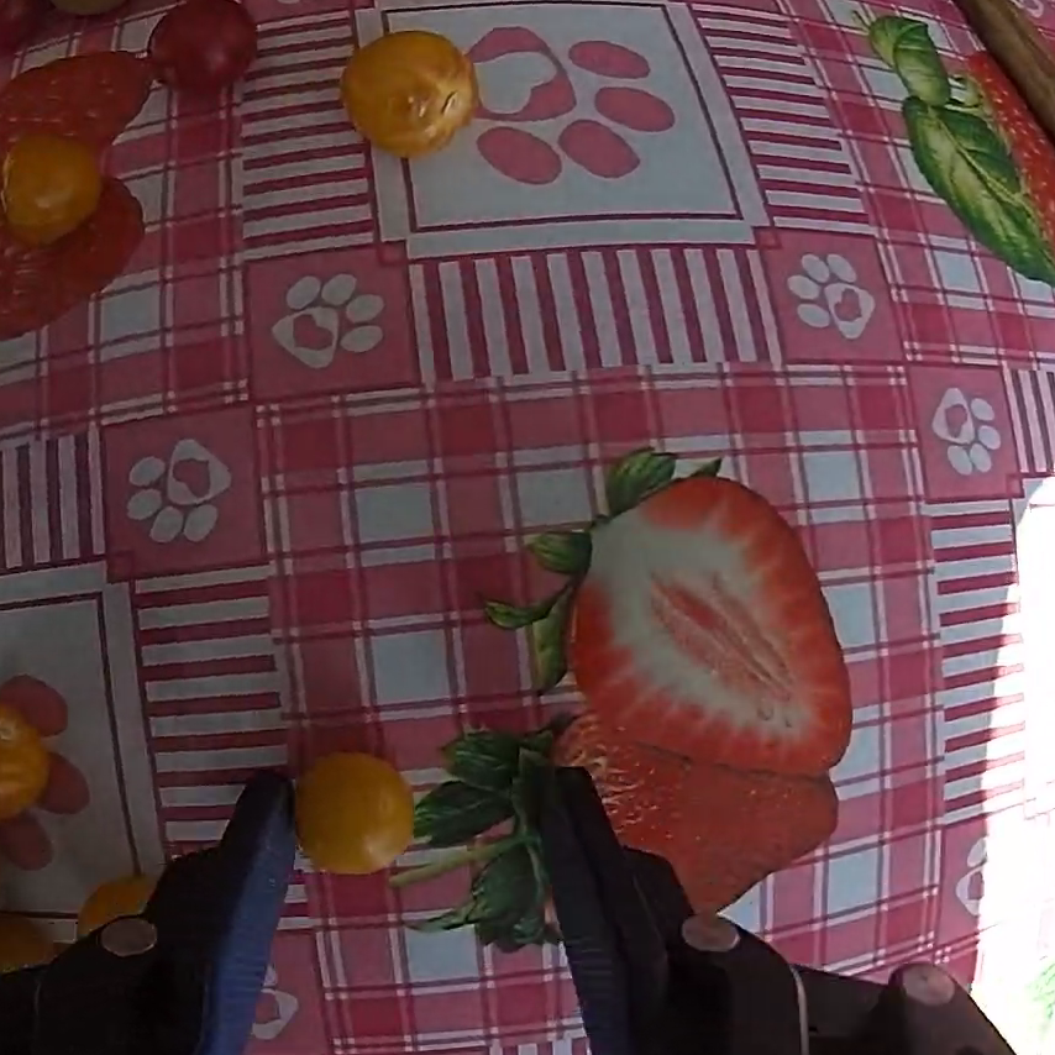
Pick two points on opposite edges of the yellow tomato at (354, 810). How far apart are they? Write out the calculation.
Actual size ≈ 2.0 cm
Edges: (354, 751), (354, 875)
Size in pixels = 875 - 751 = 124 px
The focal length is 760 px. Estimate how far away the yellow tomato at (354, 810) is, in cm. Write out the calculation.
Depth = focal length × actual size / size in pixels = 760 × 2.0 / 124 = 12.3 cm
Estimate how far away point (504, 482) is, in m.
0.127
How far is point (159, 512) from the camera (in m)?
0.128
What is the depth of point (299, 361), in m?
0.128
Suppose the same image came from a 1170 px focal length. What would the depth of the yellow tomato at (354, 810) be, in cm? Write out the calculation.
Depth = focal length × actual size / size in pixels = 1170 × 2.0 / 124 = 18.9 cm
